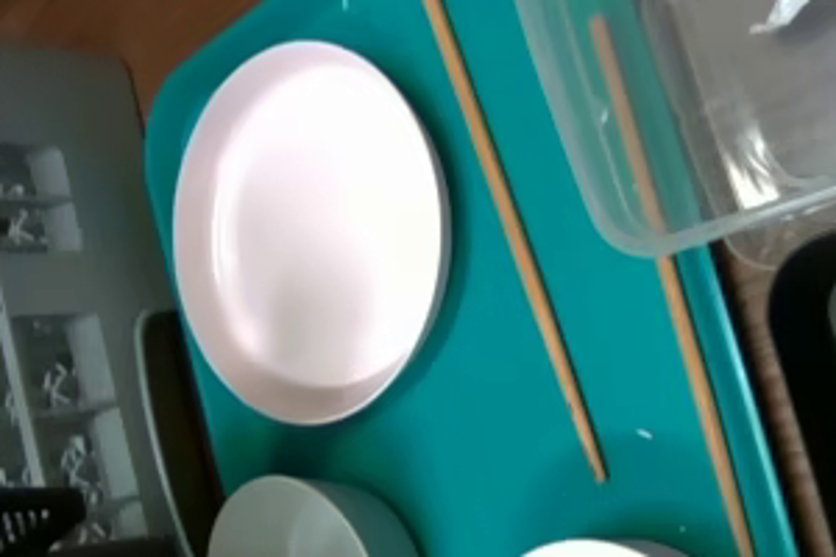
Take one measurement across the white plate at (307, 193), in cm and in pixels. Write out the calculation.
Physical span ~ 18.3 cm
Edges: (310, 43), (310, 421)
Apparent span = 421 - 43 = 378 px
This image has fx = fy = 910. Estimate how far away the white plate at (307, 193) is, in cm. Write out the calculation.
Depth = focal length * physical span / apparent span = 910 * 18.3 / 378 = 44.1 cm
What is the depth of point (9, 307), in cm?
45.0
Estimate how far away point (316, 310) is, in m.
0.46
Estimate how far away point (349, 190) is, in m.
0.44
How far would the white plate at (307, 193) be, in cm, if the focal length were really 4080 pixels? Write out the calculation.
Depth = focal length * physical span / apparent span = 4080 * 18.3 / 378 = 197.5 cm
